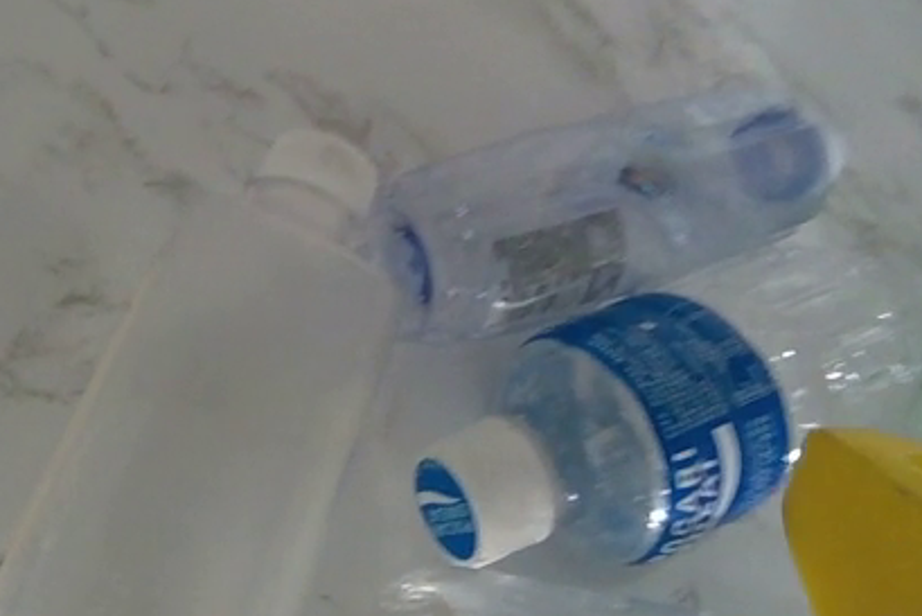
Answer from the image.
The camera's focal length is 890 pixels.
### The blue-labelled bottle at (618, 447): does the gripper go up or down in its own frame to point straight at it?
down

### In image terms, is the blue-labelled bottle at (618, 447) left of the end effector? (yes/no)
no

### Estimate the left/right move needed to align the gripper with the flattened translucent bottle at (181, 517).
4.0 cm to the left

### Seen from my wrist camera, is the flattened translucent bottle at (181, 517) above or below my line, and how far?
10.3 cm down

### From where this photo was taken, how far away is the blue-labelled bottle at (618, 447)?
approx. 21.0 cm

